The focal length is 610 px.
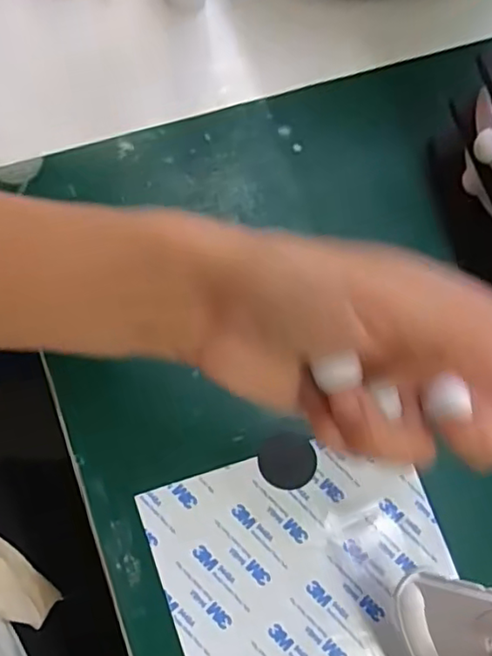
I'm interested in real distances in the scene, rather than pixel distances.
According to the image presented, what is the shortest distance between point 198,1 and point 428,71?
0.476 feet

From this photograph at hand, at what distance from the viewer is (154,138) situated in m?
0.382

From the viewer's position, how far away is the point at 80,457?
0.291 meters

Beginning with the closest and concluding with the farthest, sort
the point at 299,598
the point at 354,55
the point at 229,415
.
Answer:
the point at 299,598 → the point at 229,415 → the point at 354,55

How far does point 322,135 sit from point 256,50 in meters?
0.093

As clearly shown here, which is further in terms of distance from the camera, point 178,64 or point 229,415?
point 178,64

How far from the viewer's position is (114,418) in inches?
11.77

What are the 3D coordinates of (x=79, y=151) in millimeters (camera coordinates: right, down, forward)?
(-96, -95, 372)

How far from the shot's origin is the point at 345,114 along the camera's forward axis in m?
0.399

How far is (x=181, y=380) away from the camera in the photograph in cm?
31.1

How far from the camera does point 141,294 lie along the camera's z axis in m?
0.226

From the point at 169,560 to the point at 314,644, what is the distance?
7.9cm

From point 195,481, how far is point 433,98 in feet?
0.889

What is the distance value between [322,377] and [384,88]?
249mm

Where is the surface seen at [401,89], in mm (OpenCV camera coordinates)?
(91, -134, 408)

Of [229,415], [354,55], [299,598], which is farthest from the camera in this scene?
[354,55]

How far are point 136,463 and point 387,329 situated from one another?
0.157m

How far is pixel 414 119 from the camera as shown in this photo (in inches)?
15.82

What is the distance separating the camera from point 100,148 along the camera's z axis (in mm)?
373

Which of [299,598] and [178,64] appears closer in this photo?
[299,598]

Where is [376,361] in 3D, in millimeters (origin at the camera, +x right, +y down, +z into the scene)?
(45, 14, 216)

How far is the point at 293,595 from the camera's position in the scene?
274mm

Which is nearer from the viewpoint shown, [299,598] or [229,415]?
[299,598]
